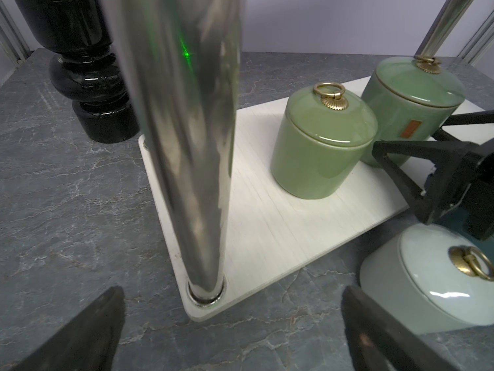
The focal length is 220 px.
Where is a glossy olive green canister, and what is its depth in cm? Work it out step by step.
Position in the image: (327, 132)
Endpoints: (283, 117), (355, 165)
Size in pixels = sqrt((355 - 283)**2 + (165 - 117)**2) = 87 px
Physical size ~ 6.9 cm
Distance = focal length * physical size / size in pixels = 220 * 6.9 / 87 = 17.4 cm
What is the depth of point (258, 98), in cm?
43.8
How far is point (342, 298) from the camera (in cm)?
9.5
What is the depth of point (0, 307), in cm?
20.8
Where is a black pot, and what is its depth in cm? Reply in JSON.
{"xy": [63, 17], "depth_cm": 22.3}
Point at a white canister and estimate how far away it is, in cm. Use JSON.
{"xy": [430, 276], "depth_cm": 16.5}
